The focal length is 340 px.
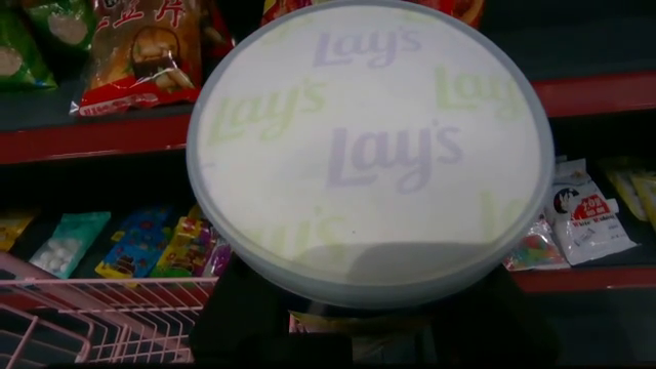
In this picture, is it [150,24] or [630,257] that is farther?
[630,257]

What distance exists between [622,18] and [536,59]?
0.573 ft

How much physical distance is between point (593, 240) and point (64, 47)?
103.1cm

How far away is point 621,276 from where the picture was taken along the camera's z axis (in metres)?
0.637

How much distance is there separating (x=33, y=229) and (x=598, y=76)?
126.1cm

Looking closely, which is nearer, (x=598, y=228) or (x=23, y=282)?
(x=23, y=282)

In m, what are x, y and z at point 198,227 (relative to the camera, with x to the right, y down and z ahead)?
(-0.310, 0.084, 0.789)

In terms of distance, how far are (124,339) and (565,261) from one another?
0.848 m

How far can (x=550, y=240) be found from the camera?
66.4 centimetres

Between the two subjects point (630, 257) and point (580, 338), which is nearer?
point (630, 257)

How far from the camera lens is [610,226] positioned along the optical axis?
664mm

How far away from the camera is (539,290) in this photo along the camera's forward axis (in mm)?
654

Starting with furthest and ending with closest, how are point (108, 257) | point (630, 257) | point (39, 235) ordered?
point (39, 235)
point (108, 257)
point (630, 257)

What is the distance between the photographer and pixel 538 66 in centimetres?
38.1

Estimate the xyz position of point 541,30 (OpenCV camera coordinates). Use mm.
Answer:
(289, -220, 451)

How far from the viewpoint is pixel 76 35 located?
54.7cm

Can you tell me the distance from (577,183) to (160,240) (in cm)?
94.3

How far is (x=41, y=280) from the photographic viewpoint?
1.581 feet

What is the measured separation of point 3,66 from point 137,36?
0.861ft

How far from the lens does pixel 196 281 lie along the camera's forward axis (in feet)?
1.473

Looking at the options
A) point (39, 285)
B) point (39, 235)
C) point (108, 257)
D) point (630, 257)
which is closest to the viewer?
point (39, 285)

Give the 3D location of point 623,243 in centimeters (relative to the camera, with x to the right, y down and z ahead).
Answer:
(57.4, 10.0, 65.0)

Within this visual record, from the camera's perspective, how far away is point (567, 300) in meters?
0.986
